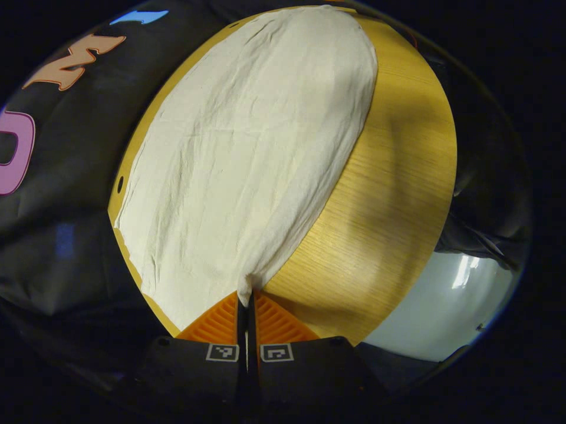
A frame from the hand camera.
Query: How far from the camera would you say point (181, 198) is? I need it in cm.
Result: 19.1
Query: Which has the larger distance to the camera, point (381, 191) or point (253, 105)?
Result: point (253, 105)
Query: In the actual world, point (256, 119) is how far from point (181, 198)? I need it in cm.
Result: 12.8
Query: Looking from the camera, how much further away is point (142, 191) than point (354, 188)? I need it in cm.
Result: 13.7
